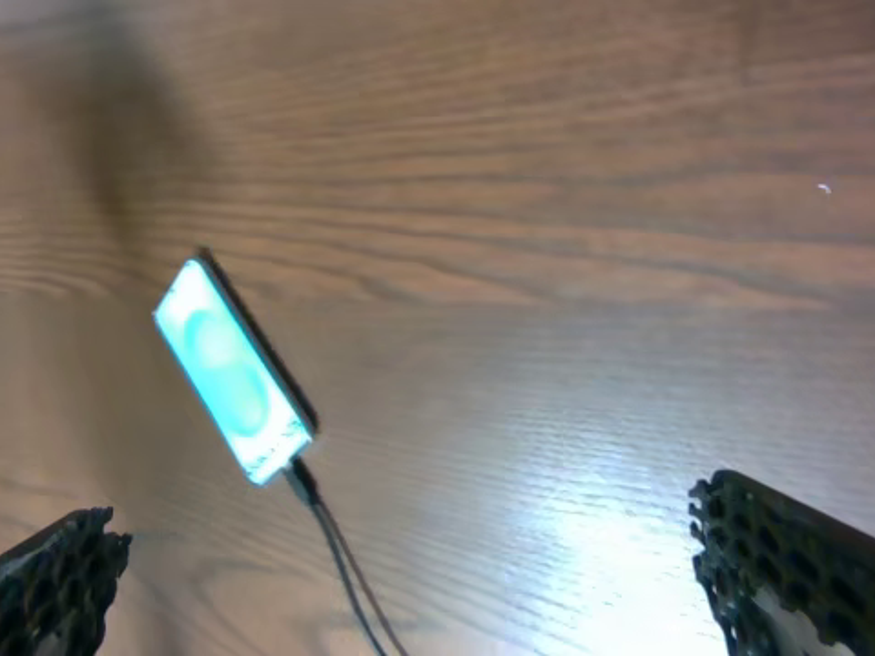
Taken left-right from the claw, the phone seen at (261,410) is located 8 cm to the left.
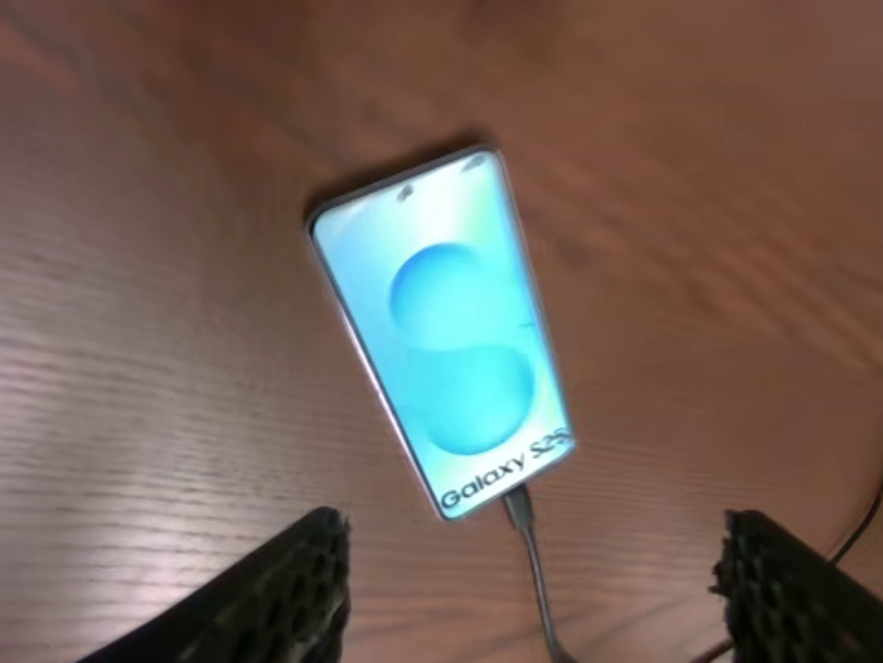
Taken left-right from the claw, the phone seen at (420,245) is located 4 cm to the left.
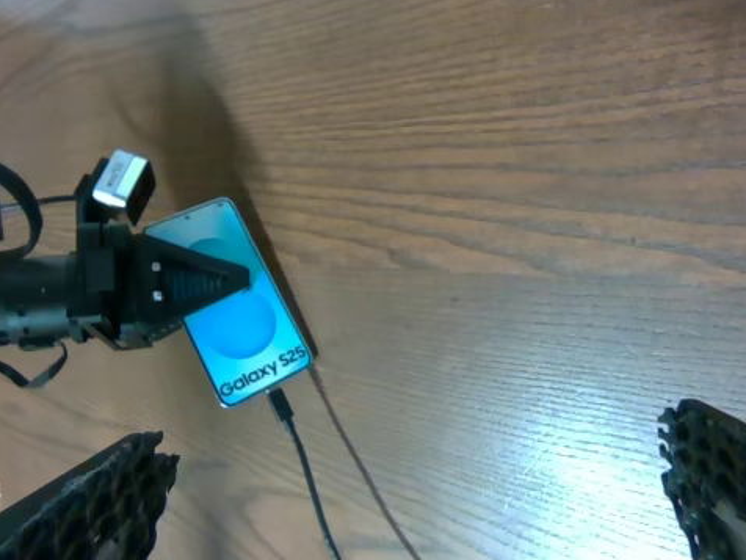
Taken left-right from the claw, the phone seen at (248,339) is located 11 cm to the left.
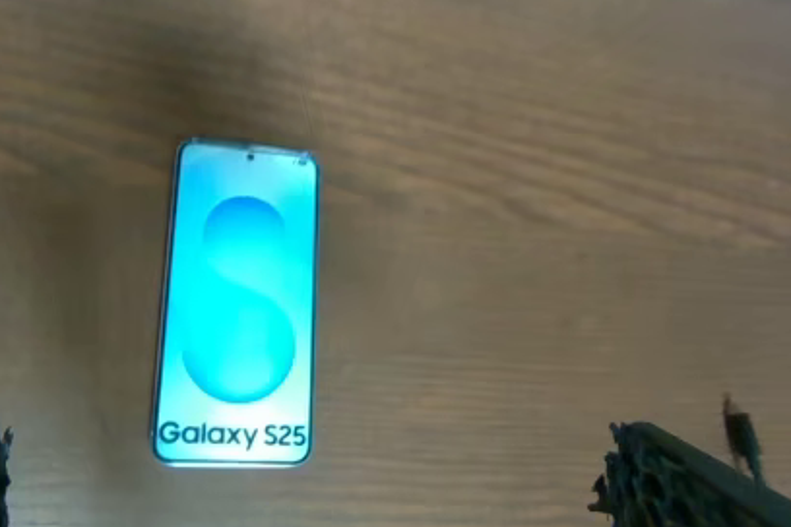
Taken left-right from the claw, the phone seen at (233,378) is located 3 cm to the left.
